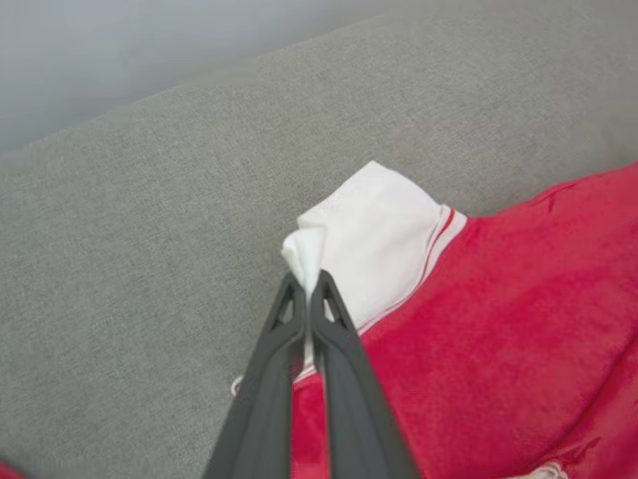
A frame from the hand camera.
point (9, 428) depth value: 17.6 centimeters
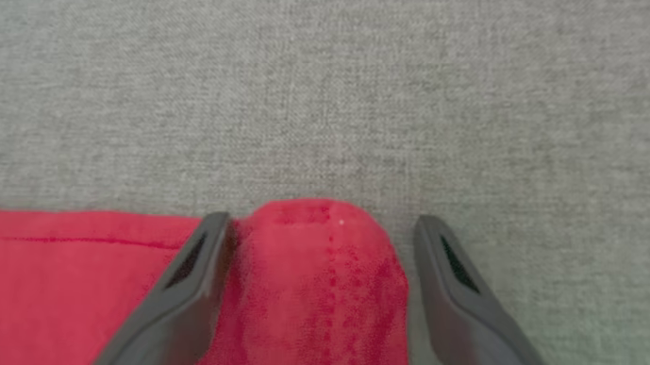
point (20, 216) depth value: 11.5 centimeters
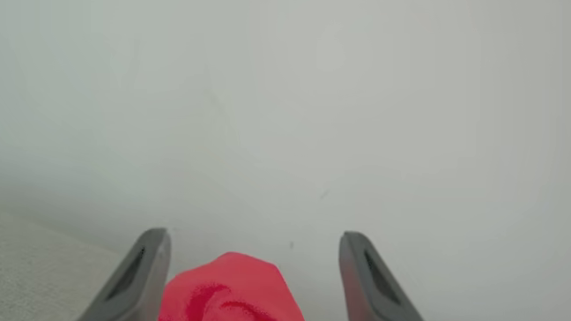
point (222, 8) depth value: 47.3 centimeters
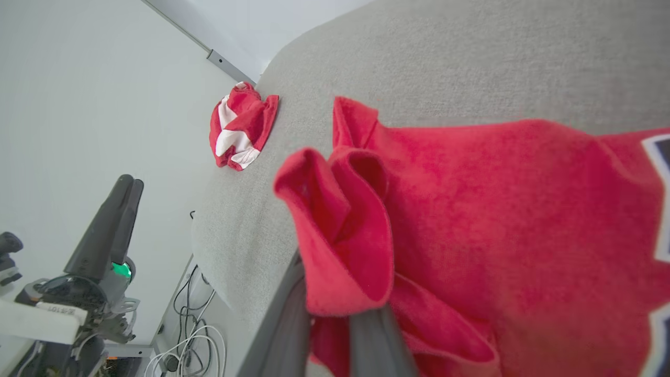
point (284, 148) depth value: 32.0 centimeters
